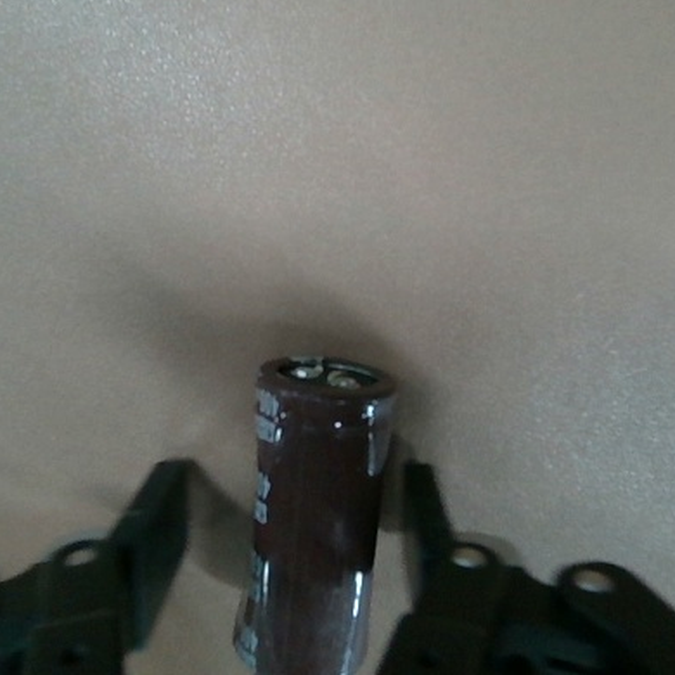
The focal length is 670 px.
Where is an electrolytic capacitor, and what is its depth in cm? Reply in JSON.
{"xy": [314, 502], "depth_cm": 13.0}
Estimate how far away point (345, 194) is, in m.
0.15
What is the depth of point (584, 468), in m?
0.16
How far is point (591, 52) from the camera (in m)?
0.15
